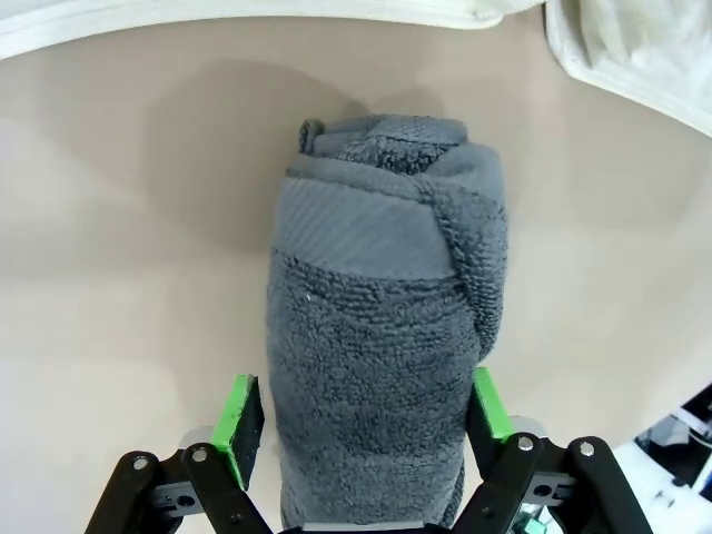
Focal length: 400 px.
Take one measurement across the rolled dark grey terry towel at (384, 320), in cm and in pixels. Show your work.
Actual span ≈ 7.6 cm
Endpoints: (267, 320), (500, 320)
Span in the image = 500 - 267 = 233 px
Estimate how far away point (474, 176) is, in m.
0.108
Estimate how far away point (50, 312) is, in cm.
13.8
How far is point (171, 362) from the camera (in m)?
0.162
